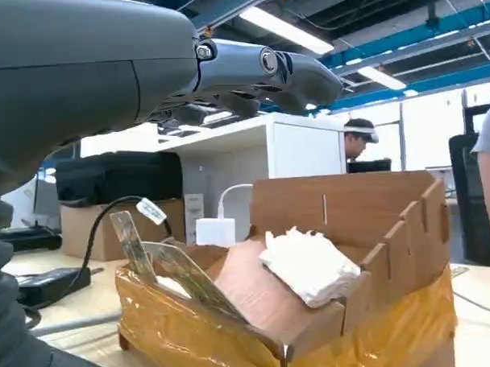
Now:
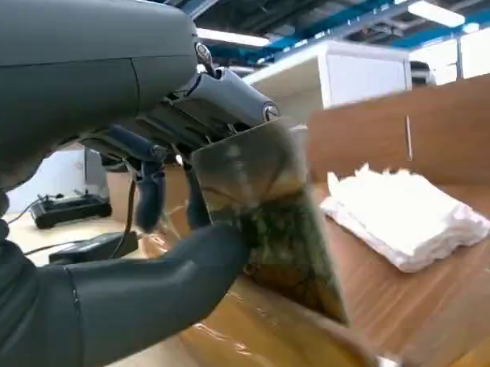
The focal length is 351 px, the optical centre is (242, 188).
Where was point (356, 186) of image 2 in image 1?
[285, 243]
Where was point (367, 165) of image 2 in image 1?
[295, 227]
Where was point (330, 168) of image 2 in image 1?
[268, 227]
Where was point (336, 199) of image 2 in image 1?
[270, 252]
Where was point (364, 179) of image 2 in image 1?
[292, 238]
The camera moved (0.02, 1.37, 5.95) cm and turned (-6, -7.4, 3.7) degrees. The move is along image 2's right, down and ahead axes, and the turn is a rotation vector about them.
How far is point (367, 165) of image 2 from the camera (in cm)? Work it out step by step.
Same point in image 1: (295, 227)
Lens distortion: small
With the camera's turn undone = (295, 227) rotated by (6, 7.4, -3.7) degrees = (343, 186)
Disparity in x = 343 − 367 = -24 px
Pixels from centre = 343 − 242 = 101 px
Depth = (focal length × move right − pixels from centre × move ahead) / disparity = (351 × 0.02 − 101 × 5.95) / (-24) = (7.02 − 600.95) / (-24) = -593.93 / (-24) = 24.7 cm
